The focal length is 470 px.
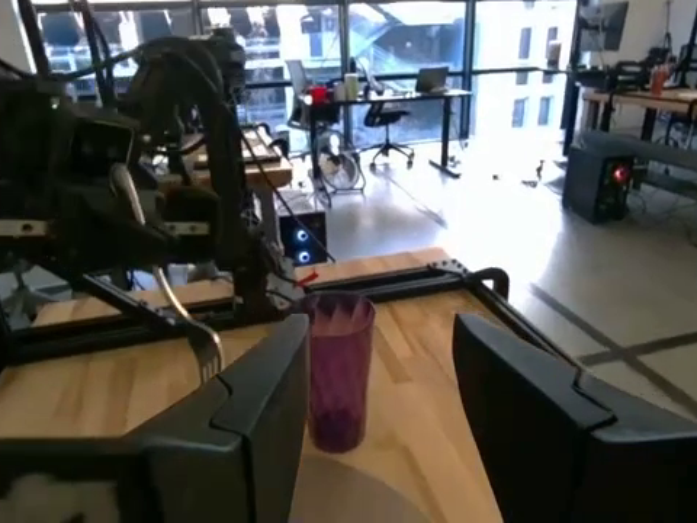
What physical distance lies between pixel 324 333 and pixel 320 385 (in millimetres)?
58

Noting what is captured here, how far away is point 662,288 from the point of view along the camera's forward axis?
2.478 meters

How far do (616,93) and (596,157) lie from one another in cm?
60.6

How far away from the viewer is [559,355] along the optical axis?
618 millimetres

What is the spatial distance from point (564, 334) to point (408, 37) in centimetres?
370.2

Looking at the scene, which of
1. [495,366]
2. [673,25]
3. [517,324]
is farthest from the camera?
[673,25]

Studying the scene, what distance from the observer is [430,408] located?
560mm

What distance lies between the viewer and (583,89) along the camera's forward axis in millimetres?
3770

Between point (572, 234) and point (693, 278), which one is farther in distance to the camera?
point (572, 234)

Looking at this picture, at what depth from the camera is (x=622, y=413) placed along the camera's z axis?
62 millimetres

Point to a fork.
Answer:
(204, 343)

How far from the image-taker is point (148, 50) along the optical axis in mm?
496

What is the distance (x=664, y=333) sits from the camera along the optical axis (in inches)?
83.10

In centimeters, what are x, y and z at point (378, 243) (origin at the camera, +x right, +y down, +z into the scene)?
(19.9, -12.3, 319.8)

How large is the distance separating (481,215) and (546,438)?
3658 mm

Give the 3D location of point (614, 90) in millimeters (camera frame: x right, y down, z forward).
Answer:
(1973, -1264, 3473)

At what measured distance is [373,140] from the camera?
16.427 feet

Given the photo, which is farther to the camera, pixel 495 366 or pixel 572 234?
pixel 572 234
